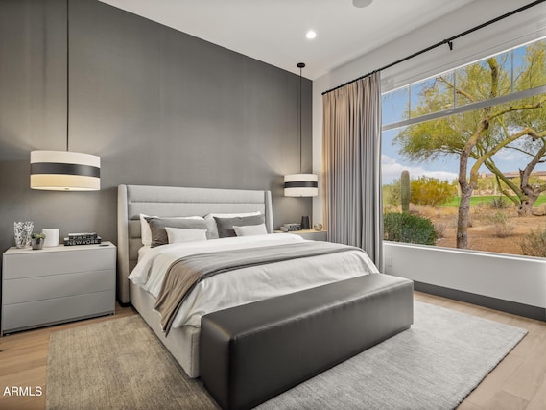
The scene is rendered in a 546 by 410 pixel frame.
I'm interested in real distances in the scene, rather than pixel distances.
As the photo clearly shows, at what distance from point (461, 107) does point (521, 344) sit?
94.5 inches

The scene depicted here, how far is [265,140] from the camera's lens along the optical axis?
4.69 m

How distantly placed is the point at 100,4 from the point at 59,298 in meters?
3.00

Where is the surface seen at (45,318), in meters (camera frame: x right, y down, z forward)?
(-1.89, 0.94, 2.63)

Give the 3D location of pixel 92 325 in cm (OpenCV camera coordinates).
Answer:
(-153, 103, 268)

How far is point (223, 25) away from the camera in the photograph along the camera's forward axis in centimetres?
373

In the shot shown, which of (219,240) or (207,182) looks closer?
(219,240)

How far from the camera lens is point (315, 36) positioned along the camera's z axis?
154 inches

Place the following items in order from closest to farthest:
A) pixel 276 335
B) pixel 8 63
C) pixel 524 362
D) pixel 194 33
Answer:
pixel 276 335, pixel 524 362, pixel 8 63, pixel 194 33

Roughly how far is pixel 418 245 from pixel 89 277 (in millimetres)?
3642

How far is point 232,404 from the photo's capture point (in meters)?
1.51

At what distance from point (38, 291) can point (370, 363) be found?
2638 mm

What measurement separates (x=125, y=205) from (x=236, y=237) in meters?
1.21

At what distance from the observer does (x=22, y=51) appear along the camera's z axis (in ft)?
9.72

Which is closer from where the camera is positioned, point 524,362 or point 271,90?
point 524,362

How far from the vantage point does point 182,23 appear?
12.2 feet

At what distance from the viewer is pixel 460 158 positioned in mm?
3681

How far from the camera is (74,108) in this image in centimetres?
321

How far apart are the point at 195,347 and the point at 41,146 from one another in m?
2.58

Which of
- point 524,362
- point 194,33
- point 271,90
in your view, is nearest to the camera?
point 524,362

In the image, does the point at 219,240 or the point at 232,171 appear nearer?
the point at 219,240

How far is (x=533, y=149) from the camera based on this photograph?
3.11 metres

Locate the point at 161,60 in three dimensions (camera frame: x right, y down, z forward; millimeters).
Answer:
(-1329, -1735, 3754)
